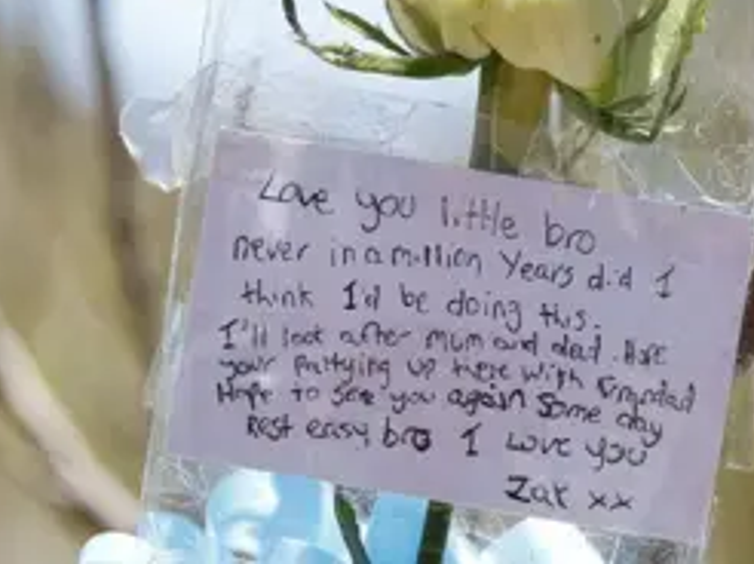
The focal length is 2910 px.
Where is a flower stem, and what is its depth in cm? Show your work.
Location: (507, 114)
Edge pixels: (491, 170), (519, 68)
Size in pixels = sqrt((519 - 491)^2 + (170 - 68)^2) = 106 px
True size: about 1.7 cm
Distance from the camera = focal length * true size / size in pixels = 2910 * 1.7 / 106 = 46.7 cm
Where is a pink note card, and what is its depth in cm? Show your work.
Location: (464, 338)
Edge pixels: (194, 289), (727, 381)
Size in pixels = sqrt((727 - 194)^2 + (381 - 289)^2) = 541 px
True size: about 9.0 cm
Distance from the camera = focal length * true size / size in pixels = 2910 * 9.0 / 541 = 48.4 cm
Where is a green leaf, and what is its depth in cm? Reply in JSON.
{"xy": [660, 47], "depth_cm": 48.1}
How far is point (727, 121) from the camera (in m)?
0.511
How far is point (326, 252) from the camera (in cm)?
48.7
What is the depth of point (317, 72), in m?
0.498
